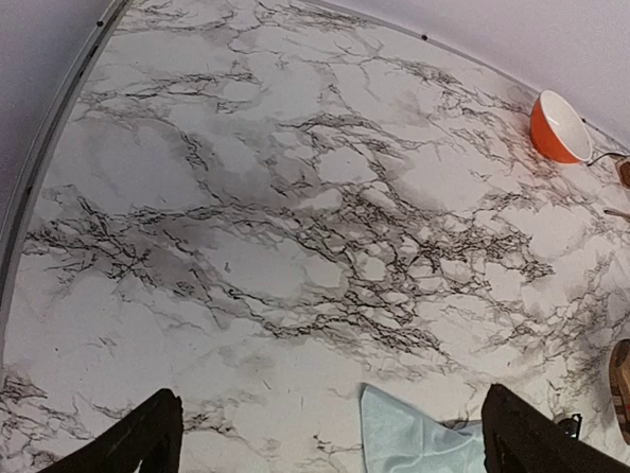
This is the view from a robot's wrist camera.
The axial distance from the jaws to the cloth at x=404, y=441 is ten centimetres.
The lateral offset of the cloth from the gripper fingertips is six centimetres right.
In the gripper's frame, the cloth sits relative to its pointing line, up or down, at eighteen centimetres down.
